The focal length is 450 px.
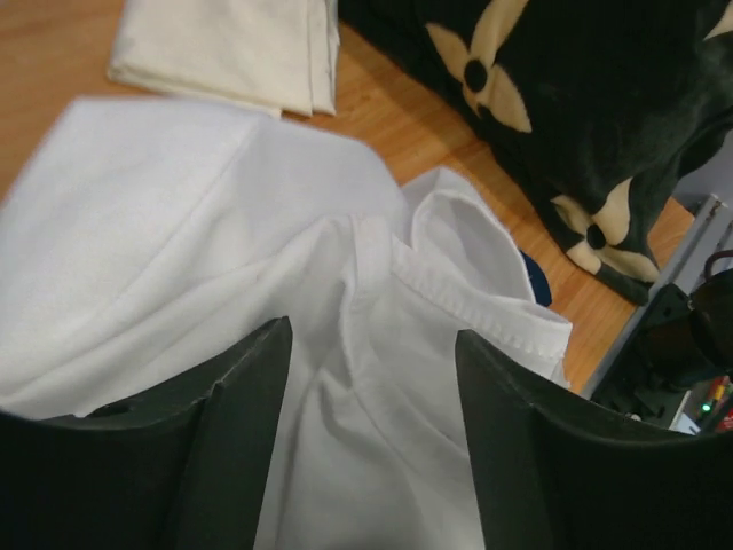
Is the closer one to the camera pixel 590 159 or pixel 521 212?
pixel 590 159

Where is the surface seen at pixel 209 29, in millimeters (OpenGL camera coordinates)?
(-169, 257, -454)

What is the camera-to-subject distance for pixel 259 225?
0.471 ft

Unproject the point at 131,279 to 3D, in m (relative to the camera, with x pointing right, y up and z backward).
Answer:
(-0.060, 0.000, -0.109)

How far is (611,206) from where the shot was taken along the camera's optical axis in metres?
0.44

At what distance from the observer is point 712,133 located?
0.43 meters

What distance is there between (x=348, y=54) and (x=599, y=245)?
1.166ft

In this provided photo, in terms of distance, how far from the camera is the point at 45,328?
0.10 m

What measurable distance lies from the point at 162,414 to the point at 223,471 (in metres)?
0.03

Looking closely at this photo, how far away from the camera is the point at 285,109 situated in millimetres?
444

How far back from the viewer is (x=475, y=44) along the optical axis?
16.58 inches

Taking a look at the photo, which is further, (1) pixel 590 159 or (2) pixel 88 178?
(1) pixel 590 159

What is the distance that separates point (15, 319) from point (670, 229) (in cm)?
64.4

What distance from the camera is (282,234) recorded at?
0.15m

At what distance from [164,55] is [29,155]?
15.2cm

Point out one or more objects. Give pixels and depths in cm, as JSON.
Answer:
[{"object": "black flowered blanket", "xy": [538, 69], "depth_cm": 39.9}, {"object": "white t-shirt", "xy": [172, 229], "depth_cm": 11.9}]

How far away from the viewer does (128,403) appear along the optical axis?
0.252 ft

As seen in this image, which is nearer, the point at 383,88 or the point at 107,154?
the point at 107,154
